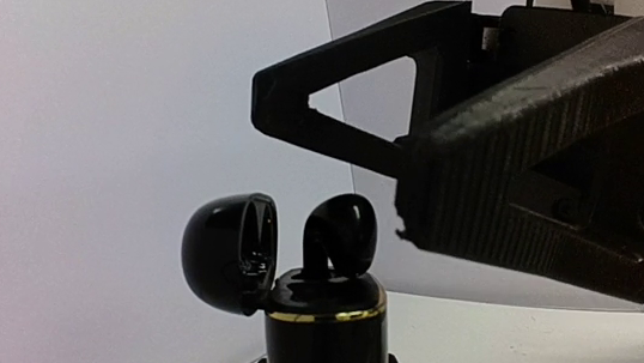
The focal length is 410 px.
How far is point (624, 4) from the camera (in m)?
0.10
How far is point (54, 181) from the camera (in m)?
0.48
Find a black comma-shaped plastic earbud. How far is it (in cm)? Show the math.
Position in the image: (340, 229)
Edges: (339, 195), (339, 274)
Apparent size = 274 − 195 = 79 px
Real size ≈ 1.7 cm
Distance = focal length × real size ÷ apparent size = 410 × 1.7 ÷ 79 = 8.8 cm
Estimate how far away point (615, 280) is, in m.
0.07
